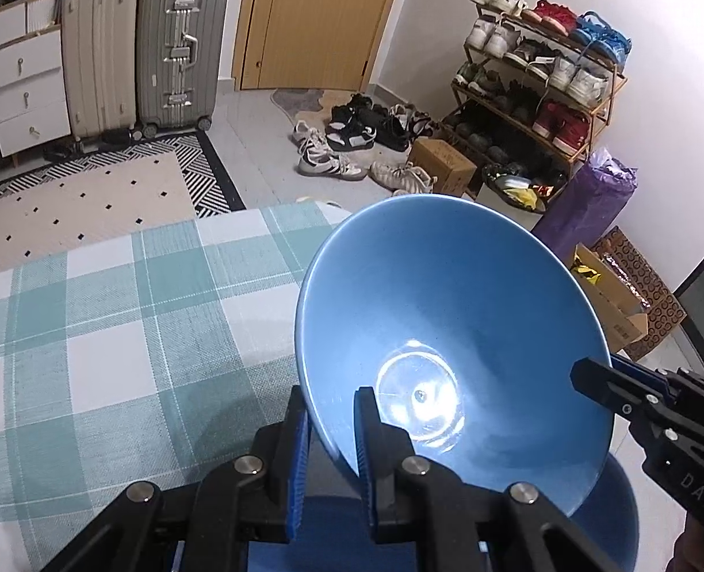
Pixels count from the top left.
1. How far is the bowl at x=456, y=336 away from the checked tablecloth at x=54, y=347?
Approx. 14.6 inches
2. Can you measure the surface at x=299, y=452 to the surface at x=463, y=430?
Approx. 6.4 inches
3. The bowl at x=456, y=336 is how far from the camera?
Approx. 9.2 inches
